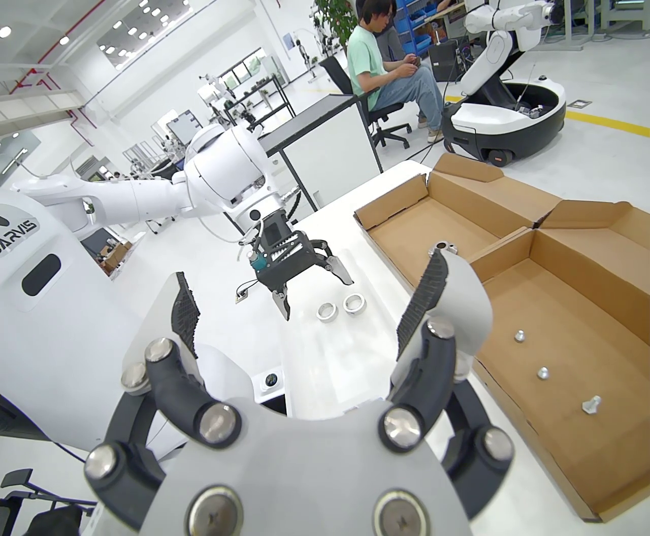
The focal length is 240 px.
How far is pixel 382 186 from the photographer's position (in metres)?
0.818

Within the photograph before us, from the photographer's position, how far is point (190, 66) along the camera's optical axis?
4.714 meters

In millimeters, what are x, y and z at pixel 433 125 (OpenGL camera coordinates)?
(1067, 1174, -2068)

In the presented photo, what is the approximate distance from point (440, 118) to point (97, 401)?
8.549 feet

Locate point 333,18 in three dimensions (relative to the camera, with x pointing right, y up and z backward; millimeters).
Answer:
(366, 3835, -3667)

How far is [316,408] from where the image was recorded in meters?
0.425

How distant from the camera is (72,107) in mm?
4577

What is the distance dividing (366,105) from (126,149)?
557.2cm

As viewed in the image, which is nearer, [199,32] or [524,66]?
[524,66]

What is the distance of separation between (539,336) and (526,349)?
0.095 feet

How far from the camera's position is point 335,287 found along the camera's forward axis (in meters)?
0.607

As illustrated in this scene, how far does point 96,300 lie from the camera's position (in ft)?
1.177

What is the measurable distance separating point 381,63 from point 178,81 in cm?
486.7

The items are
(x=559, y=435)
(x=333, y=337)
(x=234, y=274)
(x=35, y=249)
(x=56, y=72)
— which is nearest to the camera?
(x=559, y=435)

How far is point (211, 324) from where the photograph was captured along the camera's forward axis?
190.4 cm

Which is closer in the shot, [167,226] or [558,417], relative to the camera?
[558,417]

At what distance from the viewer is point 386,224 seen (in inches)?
26.44

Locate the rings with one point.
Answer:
[328, 311]
